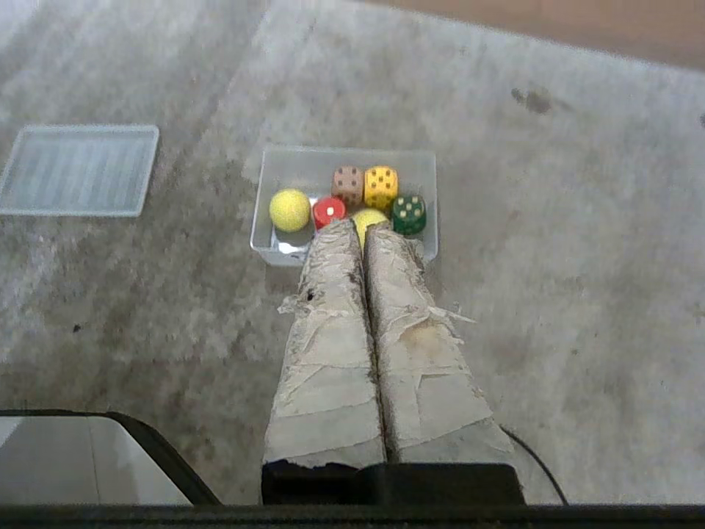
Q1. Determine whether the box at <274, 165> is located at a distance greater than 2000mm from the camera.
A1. No.

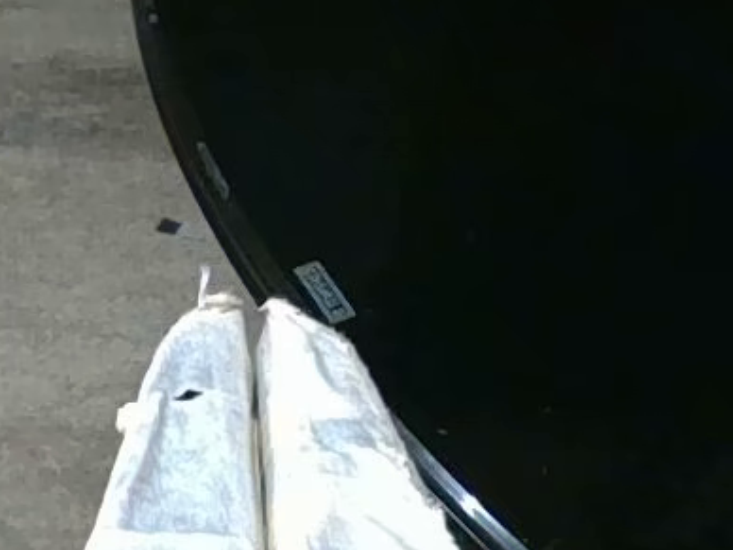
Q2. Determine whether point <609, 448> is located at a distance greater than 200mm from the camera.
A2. Yes.

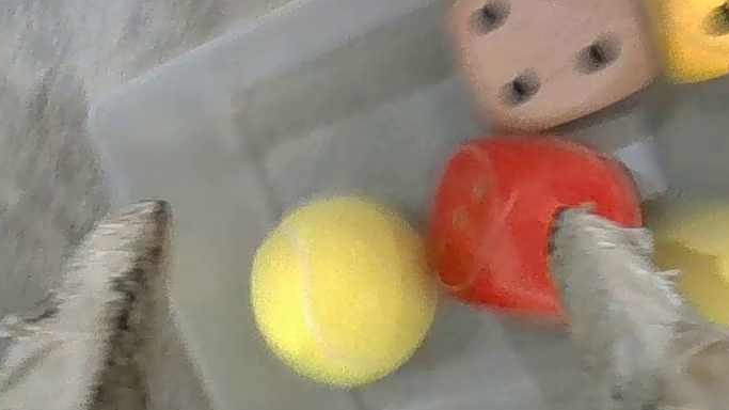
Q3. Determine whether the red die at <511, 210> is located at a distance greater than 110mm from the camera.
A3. Yes.

